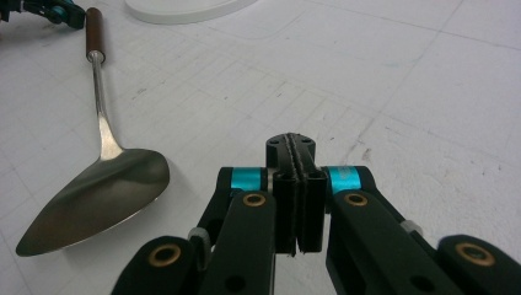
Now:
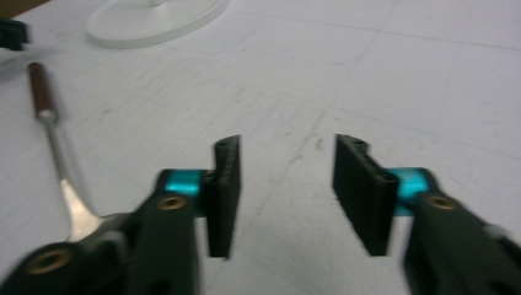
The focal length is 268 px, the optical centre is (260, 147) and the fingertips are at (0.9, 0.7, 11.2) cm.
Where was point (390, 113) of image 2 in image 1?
[449, 129]
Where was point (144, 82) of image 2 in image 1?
[181, 63]
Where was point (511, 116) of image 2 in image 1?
out of view
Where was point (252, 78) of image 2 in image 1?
[296, 70]
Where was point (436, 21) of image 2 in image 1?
[510, 25]
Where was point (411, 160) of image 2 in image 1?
[471, 186]
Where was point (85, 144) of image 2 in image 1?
[118, 123]
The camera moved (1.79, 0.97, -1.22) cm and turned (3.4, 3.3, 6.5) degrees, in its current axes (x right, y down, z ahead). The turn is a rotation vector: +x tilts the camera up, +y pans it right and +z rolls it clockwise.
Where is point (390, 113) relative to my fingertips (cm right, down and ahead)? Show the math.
Same point in image 1: (449, 129)
Lens distortion: small
Without the rotation = (449, 129) rotated by (-3.4, -3.3, -6.5) degrees = (424, 126)
Shift in x = 424 - 390 = 34 px
Pixels from centre = 424 - 260 = 164 px
Depth = (focal length · move right - pixels from centre · move ahead) / shift = (268 · 1.79 - 164 · (-1.22)) / 34 = (479.72 - (-200.08)) / 34 = 679.8 / 34 = 20.0 cm
Right of the camera = (x - centre x) · depth / focal length = (390 - 260) · 20.0 / 268 = 9.7 cm
Down from the camera = (y - centre y) · depth / focal length = (113 - 147) · 20.0 / 268 = -2.5 cm
Offset = (right, down, depth) - fingertips = (9.7, -2.5, 20.0) - (0.9, 0.7, 11.2) = (8.8, -3.2, 8.8) cm
Would the fingertips close on that exact spot? no
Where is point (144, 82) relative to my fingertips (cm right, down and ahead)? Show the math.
Same point in image 1: (181, 63)
Lens distortion: small
Without the rotation = (181, 63) rotated by (-3.4, -3.3, -6.5) degrees = (157, 89)
Shift in x = 157 - 144 = 13 px
Pixels from centre = 157 - 260 = -103 px
Depth = (focal length · move right - pixels from centre · move ahead) / shift = (268 · 1.79 - (-103) · (-1.22)) / 13 = (479.72 - 125.66) / 13 = 354.06 / 13 = 27.2 cm
Right of the camera = (x - centre x) · depth / focal length = (144 - 260) · 27.2 / 268 = -11.8 cm
Down from the camera = (y - centre y) · depth / focal length = (82 - 147) · 27.2 / 268 = -6.6 cm
Offset = (right, down, depth) - fingertips = (-11.8, -6.6, 27.2) - (0.9, 0.7, 11.2) = (-12.7, -7.3, 16.0) cm
Would the fingertips close on that exact spot? no
